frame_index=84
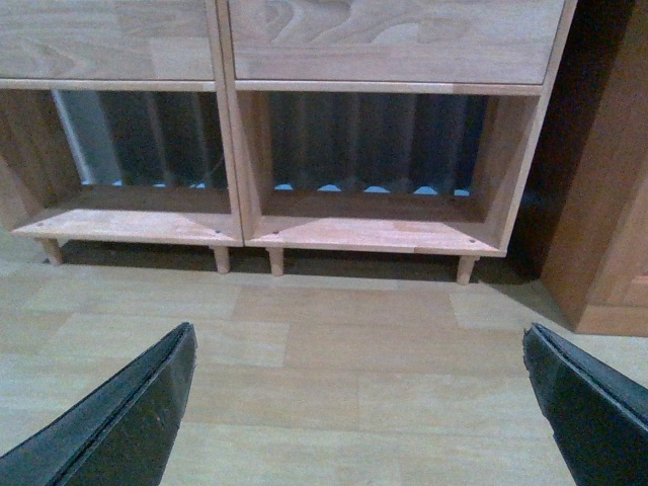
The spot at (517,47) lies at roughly 681 millimetres from the camera.
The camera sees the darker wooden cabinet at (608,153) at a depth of 736 millimetres.
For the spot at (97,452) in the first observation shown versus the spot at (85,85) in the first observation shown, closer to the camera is the spot at (97,452) in the first observation shown.
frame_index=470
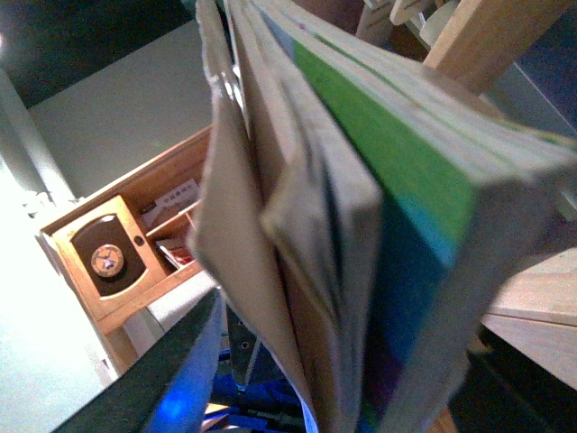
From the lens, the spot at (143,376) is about 67 millimetres away.
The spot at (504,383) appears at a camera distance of 66 millimetres.
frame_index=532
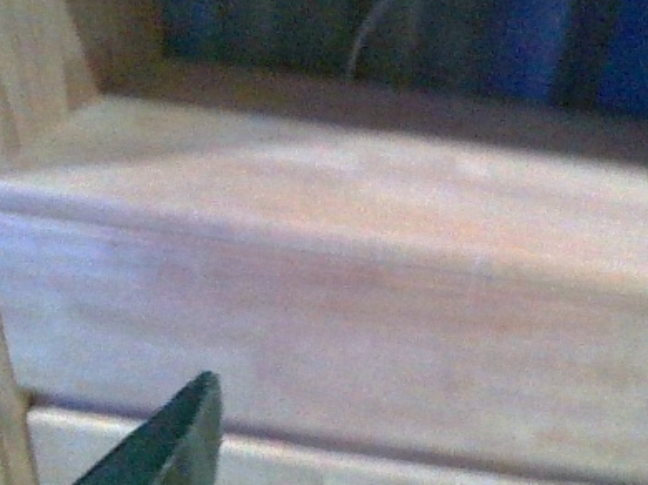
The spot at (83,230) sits 372 millimetres from the camera.
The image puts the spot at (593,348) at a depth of 353 millimetres.
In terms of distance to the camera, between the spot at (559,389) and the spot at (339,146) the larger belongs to the spot at (339,146).
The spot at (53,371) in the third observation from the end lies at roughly 775 millimetres from the camera.
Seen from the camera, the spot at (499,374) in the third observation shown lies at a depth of 372 millimetres.
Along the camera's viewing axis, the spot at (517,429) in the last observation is 390 millimetres out.
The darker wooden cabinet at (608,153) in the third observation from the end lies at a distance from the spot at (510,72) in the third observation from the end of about 239 millimetres.
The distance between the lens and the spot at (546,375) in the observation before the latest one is 67 millimetres.
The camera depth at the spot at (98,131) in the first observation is 1136 millimetres.
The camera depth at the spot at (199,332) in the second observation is 80 millimetres.
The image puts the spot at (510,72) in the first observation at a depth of 704 millimetres.
